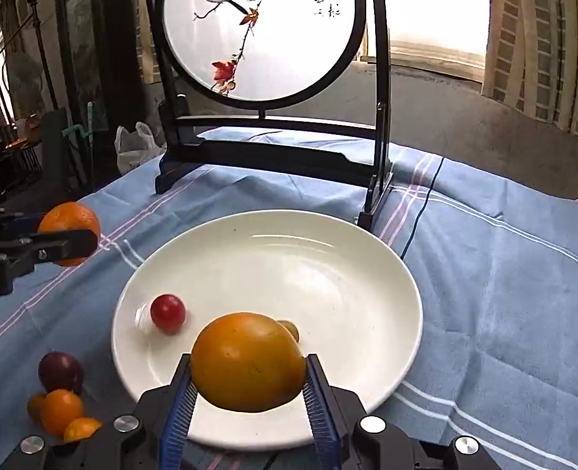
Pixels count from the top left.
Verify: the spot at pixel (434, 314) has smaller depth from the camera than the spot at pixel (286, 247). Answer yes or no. Yes
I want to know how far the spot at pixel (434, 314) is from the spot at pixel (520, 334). Approx. 9.5 centimeters
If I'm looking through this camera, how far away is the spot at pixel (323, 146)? Approx. 59.2 centimeters
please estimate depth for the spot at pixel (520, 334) Approx. 24.0 centimeters
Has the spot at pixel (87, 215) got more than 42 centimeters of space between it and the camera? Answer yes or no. No
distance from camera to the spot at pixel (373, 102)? Approx. 100.4 centimeters
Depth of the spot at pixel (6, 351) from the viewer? Approx. 22.9 centimeters
